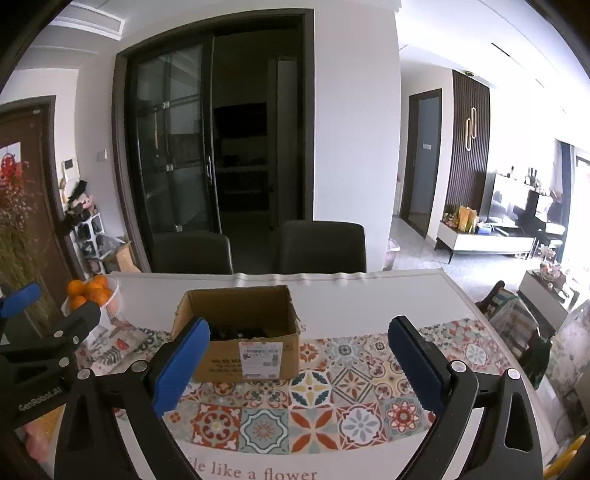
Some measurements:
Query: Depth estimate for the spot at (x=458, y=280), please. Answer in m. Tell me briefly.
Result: Looks like 1.96 meters.
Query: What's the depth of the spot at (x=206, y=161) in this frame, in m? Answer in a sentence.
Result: It's roughly 1.46 meters from the lens.
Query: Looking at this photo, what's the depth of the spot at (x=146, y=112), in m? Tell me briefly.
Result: 1.22 meters.
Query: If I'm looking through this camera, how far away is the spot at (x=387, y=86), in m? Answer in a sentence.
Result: The depth is 1.15 meters.
